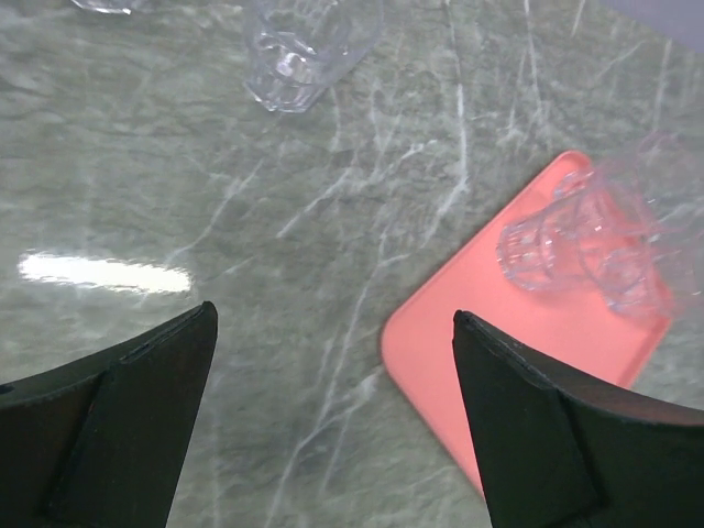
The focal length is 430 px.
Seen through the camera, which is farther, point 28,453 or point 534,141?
point 534,141

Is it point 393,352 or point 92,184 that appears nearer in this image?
point 92,184

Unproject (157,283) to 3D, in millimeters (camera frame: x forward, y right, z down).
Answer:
(279, -125, 11)

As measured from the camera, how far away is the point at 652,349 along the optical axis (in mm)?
436

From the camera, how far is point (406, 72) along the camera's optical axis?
374mm

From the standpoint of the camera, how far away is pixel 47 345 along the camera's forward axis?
0.252 meters

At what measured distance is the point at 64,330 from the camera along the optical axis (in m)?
0.256

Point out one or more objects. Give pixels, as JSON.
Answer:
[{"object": "loose glass", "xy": [298, 54]}]

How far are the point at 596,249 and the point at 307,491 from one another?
35.7cm

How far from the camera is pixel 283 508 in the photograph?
292mm

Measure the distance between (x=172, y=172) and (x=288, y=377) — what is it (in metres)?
0.162

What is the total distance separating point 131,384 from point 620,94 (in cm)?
57.7

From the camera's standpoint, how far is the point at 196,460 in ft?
0.903

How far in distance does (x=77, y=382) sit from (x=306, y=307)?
0.769ft

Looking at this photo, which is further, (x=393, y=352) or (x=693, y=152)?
(x=693, y=152)

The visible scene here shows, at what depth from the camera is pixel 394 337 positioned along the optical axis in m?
0.337

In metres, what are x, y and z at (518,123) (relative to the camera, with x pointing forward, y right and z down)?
(0.419, 0.165, -0.140)

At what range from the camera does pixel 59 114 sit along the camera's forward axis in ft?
0.878
